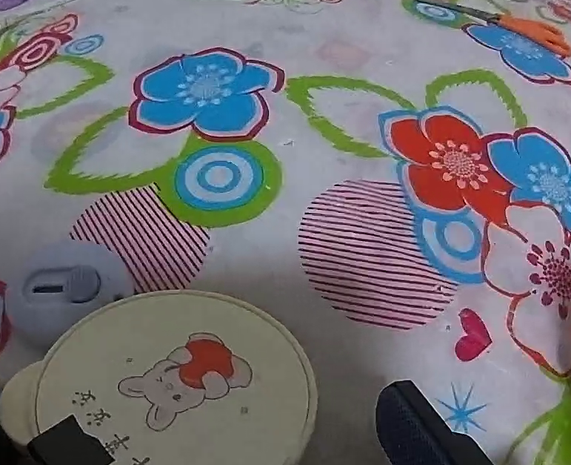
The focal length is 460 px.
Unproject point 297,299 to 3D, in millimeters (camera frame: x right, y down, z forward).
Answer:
(4, 21, 145)

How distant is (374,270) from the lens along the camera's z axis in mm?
153

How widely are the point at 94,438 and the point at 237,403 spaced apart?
0.110 feet

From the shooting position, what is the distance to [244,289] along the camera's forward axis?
0.480 ft

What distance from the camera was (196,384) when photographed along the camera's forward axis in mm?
101

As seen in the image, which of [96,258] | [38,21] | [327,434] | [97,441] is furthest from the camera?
[38,21]

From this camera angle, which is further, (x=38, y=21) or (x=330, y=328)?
(x=38, y=21)

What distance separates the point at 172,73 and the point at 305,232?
126 millimetres

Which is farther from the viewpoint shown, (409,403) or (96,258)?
(96,258)

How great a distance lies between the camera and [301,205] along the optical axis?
170mm

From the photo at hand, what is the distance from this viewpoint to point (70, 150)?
187mm

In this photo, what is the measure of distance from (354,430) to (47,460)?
81 millimetres

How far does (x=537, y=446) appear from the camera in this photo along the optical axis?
11.5cm

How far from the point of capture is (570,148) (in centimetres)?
20.4

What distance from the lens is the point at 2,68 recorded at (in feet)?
0.80

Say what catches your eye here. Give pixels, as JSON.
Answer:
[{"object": "cream mirror", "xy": [171, 403]}]

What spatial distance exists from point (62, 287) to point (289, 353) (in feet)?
0.25

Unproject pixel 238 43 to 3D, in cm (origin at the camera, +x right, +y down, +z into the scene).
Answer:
(-2.4, -10.9, 24.8)
